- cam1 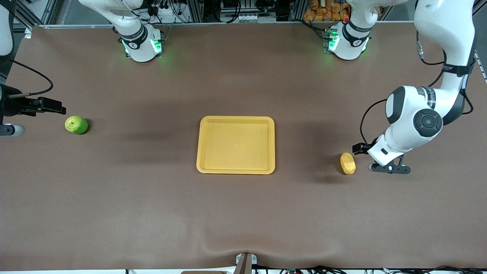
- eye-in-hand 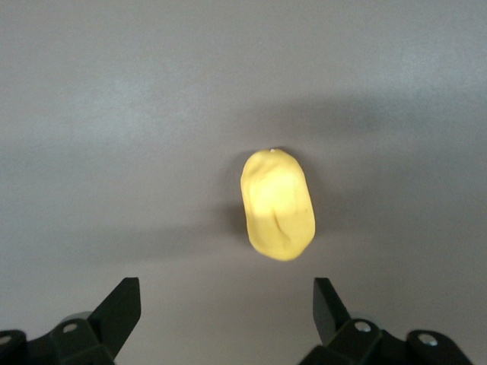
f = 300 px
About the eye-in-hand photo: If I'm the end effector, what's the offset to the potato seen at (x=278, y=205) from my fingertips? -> 33mm to the right, 45mm up, 48mm forward.
